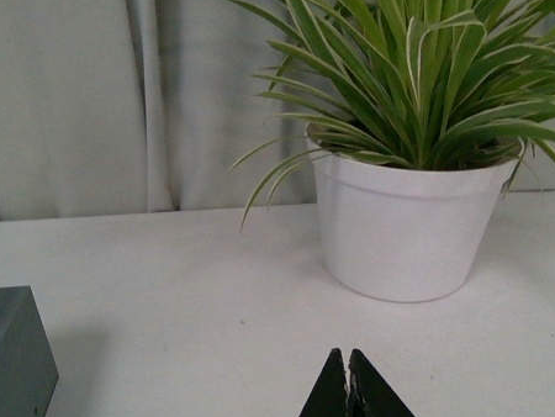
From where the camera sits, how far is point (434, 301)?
1.415 feet

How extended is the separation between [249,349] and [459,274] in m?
0.199

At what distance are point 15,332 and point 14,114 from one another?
1.048 ft

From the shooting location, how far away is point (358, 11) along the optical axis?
0.366 meters

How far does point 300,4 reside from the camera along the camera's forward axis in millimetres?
383

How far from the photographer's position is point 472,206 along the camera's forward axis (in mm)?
379

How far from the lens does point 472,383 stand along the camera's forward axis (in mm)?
342

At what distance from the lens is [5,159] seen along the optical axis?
558 millimetres

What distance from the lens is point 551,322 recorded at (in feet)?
1.319

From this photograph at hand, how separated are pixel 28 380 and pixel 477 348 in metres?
0.323

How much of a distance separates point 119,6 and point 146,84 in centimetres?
7.1

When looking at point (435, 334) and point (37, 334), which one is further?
point (435, 334)

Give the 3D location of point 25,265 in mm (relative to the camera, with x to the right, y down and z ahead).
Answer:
(-255, 58, 499)

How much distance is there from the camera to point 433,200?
36.5 cm

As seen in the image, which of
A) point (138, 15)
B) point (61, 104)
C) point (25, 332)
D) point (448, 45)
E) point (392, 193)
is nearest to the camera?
point (25, 332)

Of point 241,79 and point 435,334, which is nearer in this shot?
point 435,334

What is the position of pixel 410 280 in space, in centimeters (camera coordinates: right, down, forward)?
(11.4, 6.2, 41.5)

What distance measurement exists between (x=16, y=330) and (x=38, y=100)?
12.04 inches

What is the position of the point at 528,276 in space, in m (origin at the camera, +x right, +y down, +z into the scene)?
(0.246, 0.067, 0.467)

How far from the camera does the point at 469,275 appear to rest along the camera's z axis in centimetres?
47.0

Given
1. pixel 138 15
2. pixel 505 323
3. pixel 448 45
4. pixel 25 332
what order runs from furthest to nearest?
1. pixel 138 15
2. pixel 505 323
3. pixel 448 45
4. pixel 25 332

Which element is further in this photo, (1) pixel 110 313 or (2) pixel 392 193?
(1) pixel 110 313

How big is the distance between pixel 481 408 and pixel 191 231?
353 mm
